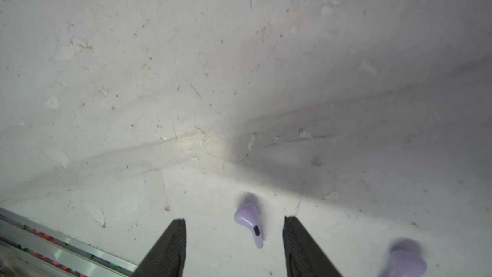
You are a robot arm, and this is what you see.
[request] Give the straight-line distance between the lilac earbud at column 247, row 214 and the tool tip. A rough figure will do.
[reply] 4 cm
